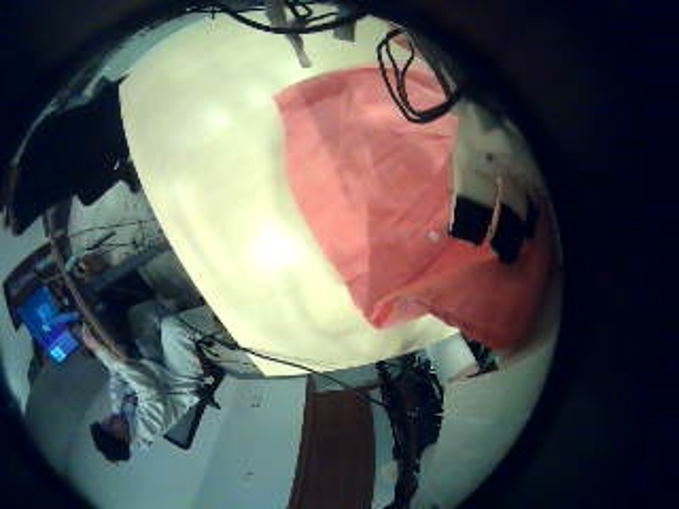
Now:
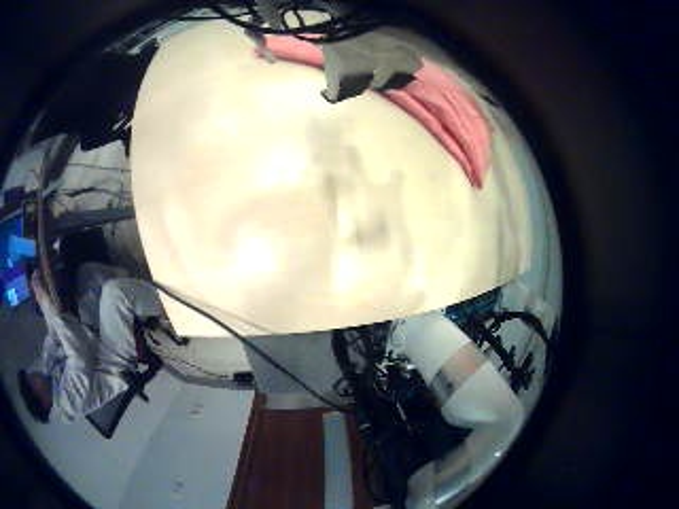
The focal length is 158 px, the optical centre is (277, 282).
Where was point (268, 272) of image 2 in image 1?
[336, 340]
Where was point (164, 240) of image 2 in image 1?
[249, 328]
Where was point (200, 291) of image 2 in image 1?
[285, 353]
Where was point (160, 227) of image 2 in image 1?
[243, 320]
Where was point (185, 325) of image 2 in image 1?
[270, 369]
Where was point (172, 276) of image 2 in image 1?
[260, 346]
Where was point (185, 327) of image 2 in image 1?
[272, 371]
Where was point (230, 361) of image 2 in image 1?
hidden
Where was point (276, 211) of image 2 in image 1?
[342, 308]
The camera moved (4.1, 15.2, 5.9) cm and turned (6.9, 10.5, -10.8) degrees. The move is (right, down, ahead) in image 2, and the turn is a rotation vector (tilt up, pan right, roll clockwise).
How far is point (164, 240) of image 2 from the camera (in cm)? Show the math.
Match in image 1: (249, 328)
Lens distortion: too large to triangulate
Estimated depth ≈ 18.2 cm
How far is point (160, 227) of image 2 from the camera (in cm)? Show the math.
Match in image 1: (243, 320)
Lens distortion: too large to triangulate
Estimated depth ≈ 17.6 cm
